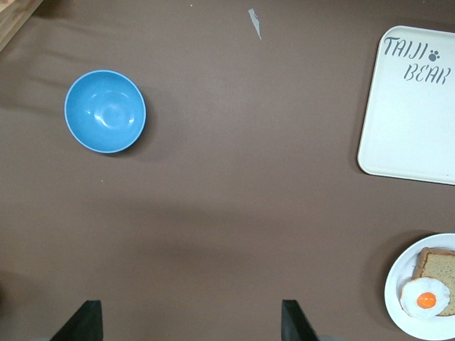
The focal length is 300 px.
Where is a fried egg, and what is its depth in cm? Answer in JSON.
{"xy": [424, 297], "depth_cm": 58.7}
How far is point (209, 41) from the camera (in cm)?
53.6
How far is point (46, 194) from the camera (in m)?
0.574
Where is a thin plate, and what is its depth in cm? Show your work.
Pixel: (410, 136)
Edges: (407, 179), (425, 29)
Span in the image = √((425 - 407)² + (179 - 29)²) = 151 px
Physical span ≈ 26.8 cm
Depth = focal length · physical span / span in the image = 300 · 26.8 / 151 = 53.2 cm
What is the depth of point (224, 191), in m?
0.579
